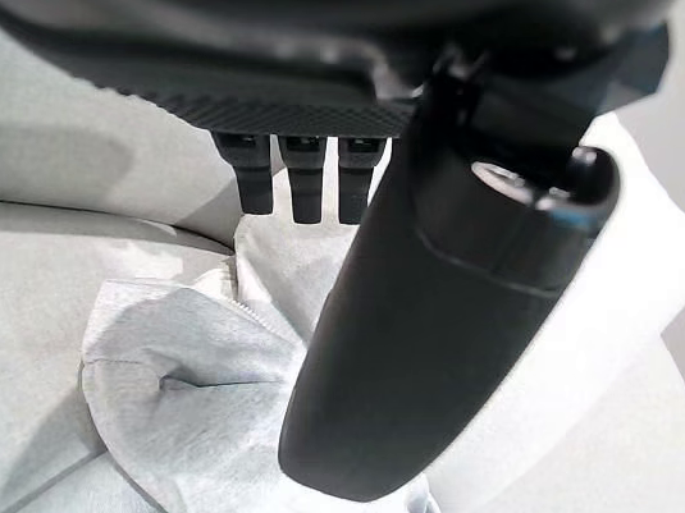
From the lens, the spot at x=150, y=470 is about 16.1 cm away.
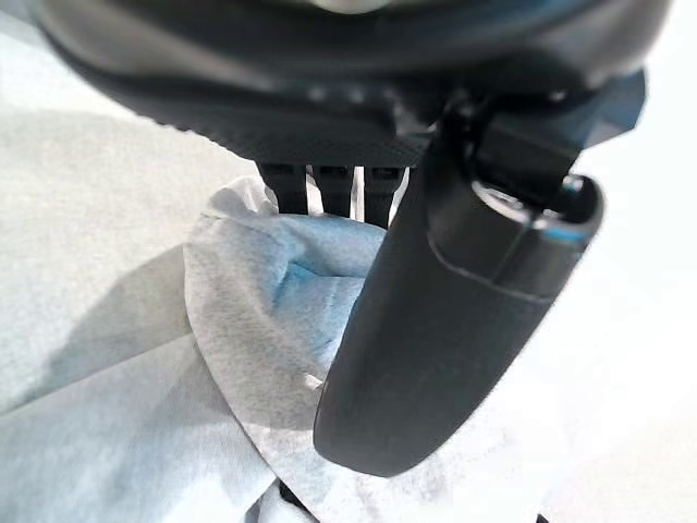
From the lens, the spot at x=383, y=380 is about 6.7 cm away.
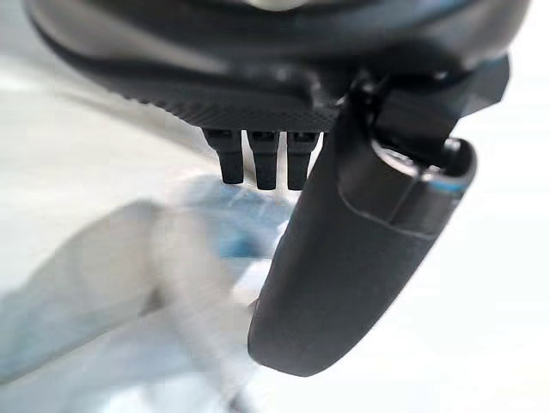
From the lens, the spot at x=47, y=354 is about 10.9 cm away.
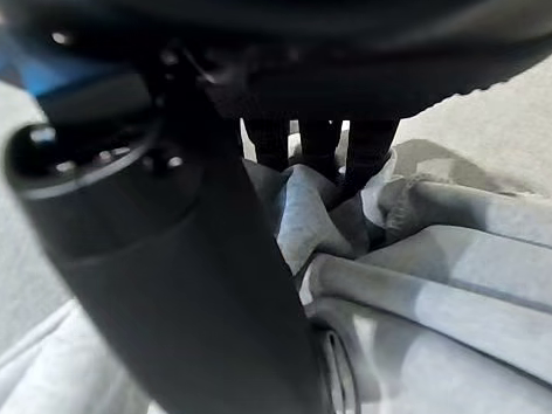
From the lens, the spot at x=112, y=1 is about 4.8 cm away.
